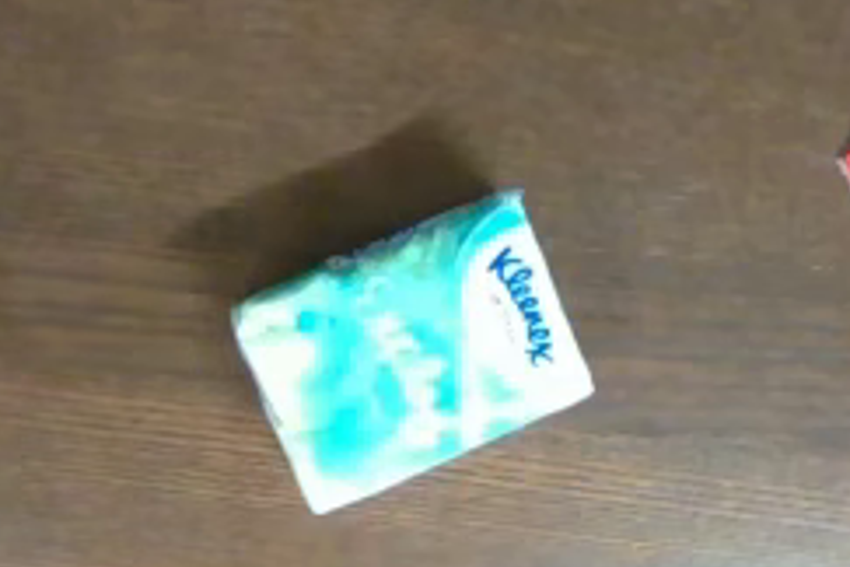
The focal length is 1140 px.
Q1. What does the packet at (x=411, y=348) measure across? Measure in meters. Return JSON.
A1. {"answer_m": 0.072}

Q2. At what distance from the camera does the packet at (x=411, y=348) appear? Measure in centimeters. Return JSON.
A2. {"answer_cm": 26.4}

